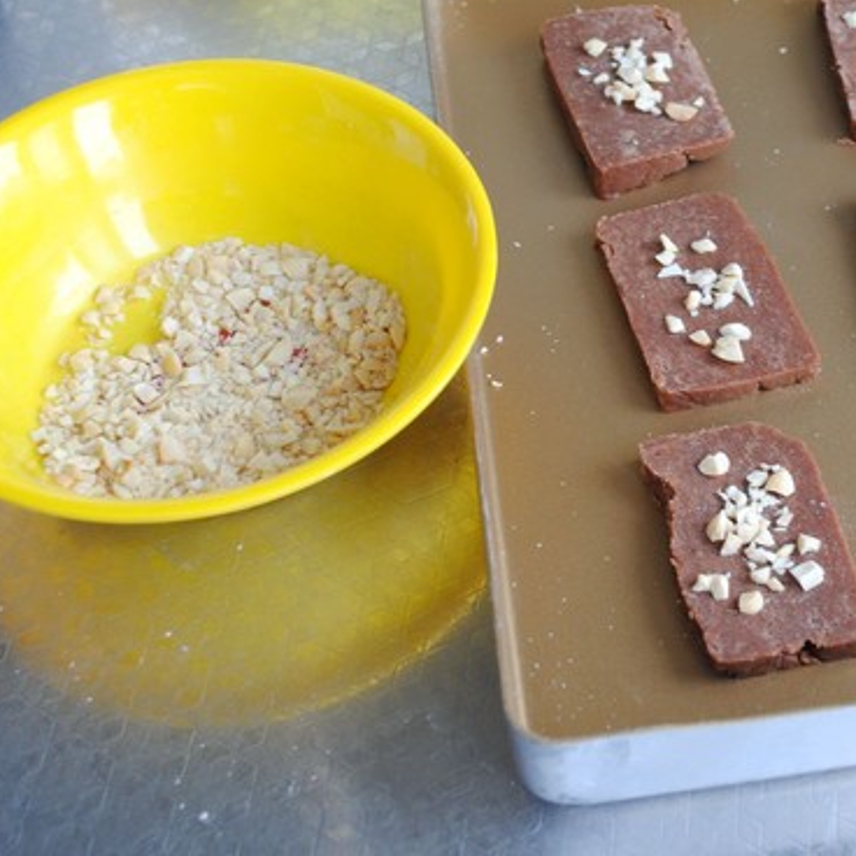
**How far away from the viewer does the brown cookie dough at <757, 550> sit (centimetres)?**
56.3 centimetres

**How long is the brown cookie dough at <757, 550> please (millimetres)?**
60 millimetres

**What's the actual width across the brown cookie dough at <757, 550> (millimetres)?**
41 millimetres

